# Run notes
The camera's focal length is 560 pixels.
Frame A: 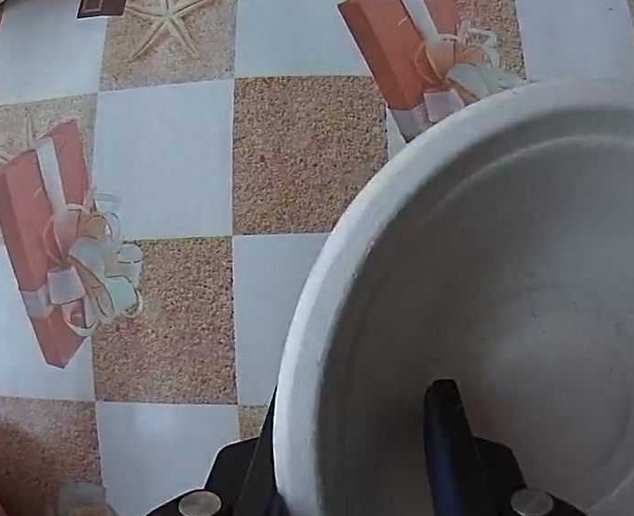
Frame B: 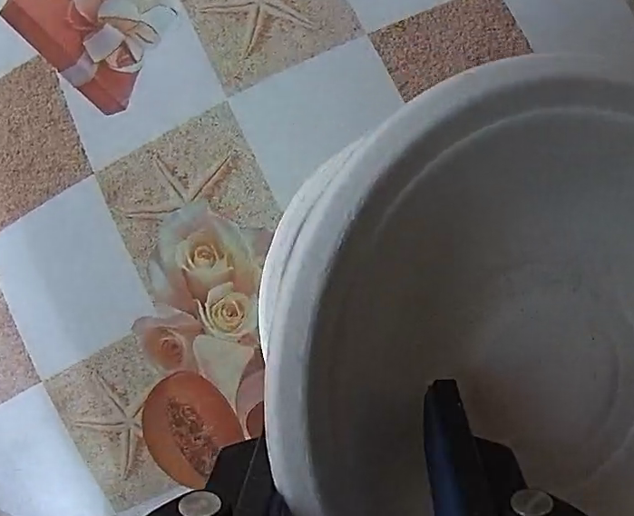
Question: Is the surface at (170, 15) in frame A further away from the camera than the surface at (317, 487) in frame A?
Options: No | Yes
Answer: Yes

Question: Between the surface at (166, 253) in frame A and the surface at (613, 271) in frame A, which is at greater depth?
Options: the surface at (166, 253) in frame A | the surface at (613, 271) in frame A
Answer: the surface at (166, 253) in frame A

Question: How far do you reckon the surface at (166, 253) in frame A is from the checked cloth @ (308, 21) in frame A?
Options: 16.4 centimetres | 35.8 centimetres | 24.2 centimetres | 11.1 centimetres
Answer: 11.1 centimetres

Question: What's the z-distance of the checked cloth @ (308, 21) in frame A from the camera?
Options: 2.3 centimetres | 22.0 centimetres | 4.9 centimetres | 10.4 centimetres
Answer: 22.0 centimetres

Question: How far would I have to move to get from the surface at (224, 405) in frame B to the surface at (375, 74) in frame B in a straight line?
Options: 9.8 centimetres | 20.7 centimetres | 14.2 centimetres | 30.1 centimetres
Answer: 14.2 centimetres

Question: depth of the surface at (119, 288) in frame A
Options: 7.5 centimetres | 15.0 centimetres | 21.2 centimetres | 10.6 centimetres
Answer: 21.2 centimetres

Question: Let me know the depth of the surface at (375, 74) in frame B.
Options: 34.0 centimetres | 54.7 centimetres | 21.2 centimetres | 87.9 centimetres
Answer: 21.2 centimetres

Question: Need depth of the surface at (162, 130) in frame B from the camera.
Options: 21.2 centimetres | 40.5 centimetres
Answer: 21.2 centimetres

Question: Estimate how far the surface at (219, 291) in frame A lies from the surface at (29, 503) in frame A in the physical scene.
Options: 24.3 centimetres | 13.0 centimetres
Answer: 13.0 centimetres

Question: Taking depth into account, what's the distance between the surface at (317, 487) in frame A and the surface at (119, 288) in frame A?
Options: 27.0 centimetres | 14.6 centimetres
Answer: 14.6 centimetres

